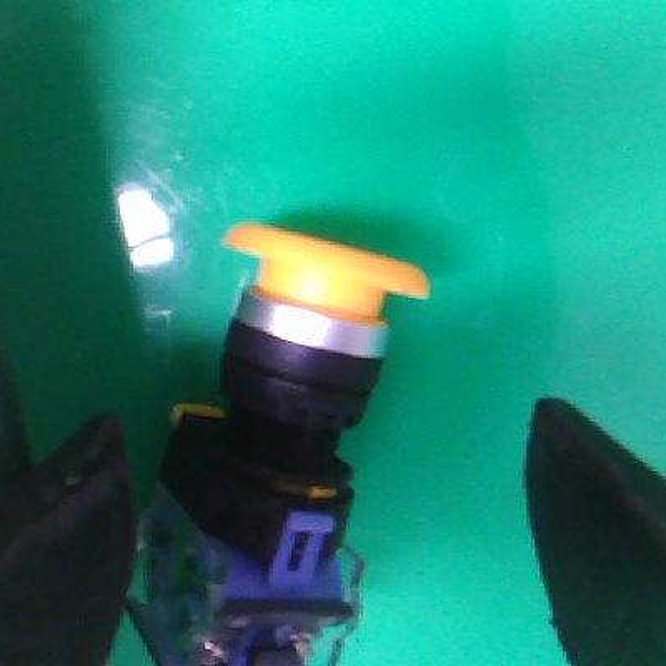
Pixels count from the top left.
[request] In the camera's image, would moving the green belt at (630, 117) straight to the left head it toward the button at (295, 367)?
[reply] yes
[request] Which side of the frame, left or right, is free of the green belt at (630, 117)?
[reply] left
